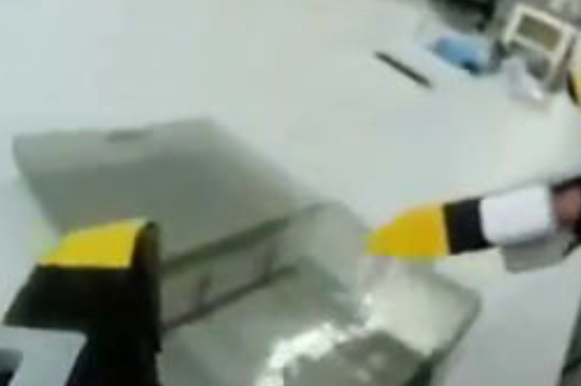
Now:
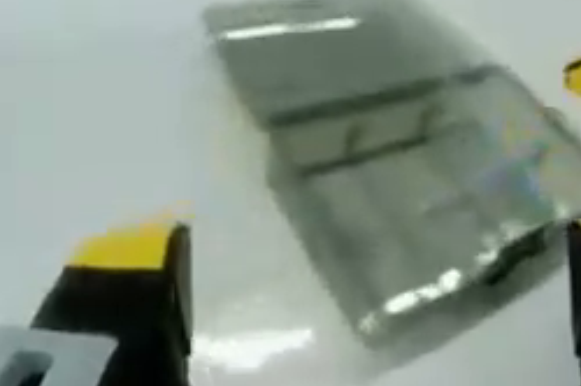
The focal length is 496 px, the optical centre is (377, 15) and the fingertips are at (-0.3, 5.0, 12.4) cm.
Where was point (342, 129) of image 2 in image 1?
[193, 279]
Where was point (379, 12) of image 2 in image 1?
[199, 148]
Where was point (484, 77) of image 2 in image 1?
[316, 215]
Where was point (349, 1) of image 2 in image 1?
[165, 133]
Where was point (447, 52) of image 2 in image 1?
[272, 190]
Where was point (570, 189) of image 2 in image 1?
[431, 318]
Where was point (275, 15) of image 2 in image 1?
[91, 148]
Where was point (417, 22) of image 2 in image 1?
[237, 157]
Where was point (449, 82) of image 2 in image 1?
[285, 223]
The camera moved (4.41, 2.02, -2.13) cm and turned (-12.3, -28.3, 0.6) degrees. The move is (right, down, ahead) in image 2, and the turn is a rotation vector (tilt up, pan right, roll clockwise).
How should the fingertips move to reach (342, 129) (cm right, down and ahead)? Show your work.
Match in image 1: (193, 279)
Lens distortion: too large to triangulate
Estimated depth ≈ 26.8 cm
Right of the camera = (x − centre x) × depth ÷ focal length = (342 − 377) × 26.8 ÷ 496 = -1.9 cm
Down from the camera = (y − centre y) × depth ÷ focal length = (129 − 15) × 26.8 ÷ 496 = 6.2 cm
Offset = (right, down, depth) − fingertips = (-1.9, 6.2, 26.8) − (-0.3, 5.0, 12.4) = (-1.6, 1.2, 14.4) cm
Would the fingertips close on that exact spot? no
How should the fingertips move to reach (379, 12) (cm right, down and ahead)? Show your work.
Match in image 1: (199, 148)
Lens distortion: too large to triangulate
Estimated depth ≈ 38.7 cm
Right of the camera = (x − centre x) × depth ÷ focal length = (379 − 377) × 38.7 ÷ 496 = 0.2 cm
Down from the camera = (y − centre y) × depth ÷ focal length = (12 − 15) × 38.7 ÷ 496 = -0.2 cm
Offset = (right, down, depth) − fingertips = (0.2, -0.2, 38.7) − (-0.3, 5.0, 12.4) = (0.5, -5.2, 26.3) cm
Would the fingertips close on that exact spot? no
